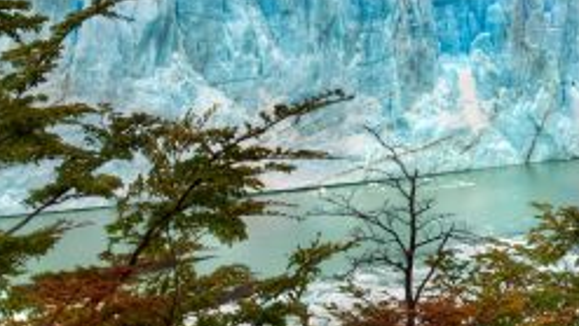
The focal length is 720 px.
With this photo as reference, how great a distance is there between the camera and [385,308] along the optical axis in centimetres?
847

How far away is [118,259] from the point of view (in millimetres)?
5339

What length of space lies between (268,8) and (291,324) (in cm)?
3534

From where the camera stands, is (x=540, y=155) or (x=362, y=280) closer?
(x=362, y=280)

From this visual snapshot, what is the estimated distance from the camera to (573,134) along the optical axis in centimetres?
5597

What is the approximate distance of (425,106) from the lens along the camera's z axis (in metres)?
52.7

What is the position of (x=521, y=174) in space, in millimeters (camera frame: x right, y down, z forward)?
(15408, 558, 53139)

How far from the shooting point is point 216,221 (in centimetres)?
496

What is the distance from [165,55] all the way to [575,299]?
38.7 metres

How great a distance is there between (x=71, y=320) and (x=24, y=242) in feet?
1.70

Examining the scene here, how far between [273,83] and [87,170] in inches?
1810

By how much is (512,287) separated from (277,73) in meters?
40.3

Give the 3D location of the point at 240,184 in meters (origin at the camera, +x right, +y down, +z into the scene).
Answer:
(-0.34, 0.13, 4.88)

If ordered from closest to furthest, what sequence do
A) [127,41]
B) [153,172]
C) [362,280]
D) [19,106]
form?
[19,106] < [153,172] < [362,280] < [127,41]

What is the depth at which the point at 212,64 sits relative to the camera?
47.8 m

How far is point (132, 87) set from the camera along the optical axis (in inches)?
1690

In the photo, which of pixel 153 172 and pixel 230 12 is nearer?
pixel 153 172

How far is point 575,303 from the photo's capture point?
7962mm

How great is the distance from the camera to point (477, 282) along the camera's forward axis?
9.53m

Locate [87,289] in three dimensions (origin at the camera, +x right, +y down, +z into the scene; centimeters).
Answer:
(-110, 69, 392)

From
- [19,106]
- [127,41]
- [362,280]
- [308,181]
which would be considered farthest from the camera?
[308,181]

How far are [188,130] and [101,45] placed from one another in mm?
38243

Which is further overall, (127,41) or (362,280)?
(127,41)
